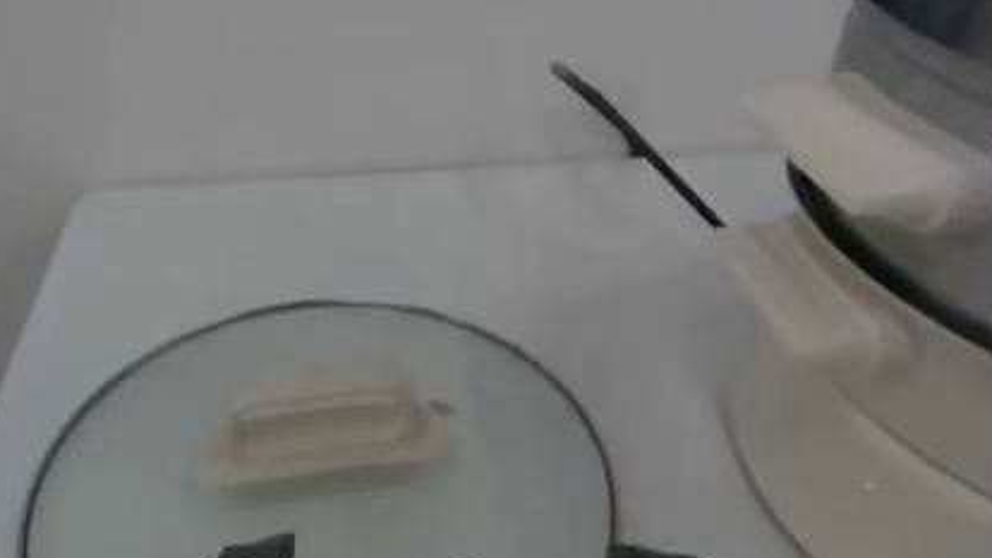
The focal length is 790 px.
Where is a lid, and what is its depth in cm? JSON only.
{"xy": [353, 427], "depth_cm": 35.4}
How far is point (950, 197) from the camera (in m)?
0.226
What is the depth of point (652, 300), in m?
0.496
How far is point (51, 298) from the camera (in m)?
0.497
